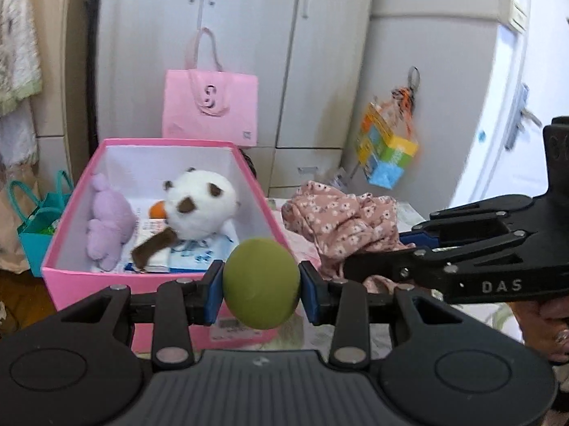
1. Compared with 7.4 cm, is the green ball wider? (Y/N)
N
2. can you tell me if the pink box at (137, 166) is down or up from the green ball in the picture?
up
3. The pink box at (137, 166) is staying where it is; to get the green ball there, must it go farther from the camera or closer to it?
farther
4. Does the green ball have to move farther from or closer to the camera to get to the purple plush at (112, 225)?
farther
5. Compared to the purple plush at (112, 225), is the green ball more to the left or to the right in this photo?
right
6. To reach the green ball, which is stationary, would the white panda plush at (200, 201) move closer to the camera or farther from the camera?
closer
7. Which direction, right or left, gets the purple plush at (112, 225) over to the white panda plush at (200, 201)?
right
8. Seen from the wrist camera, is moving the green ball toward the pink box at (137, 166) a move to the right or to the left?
left
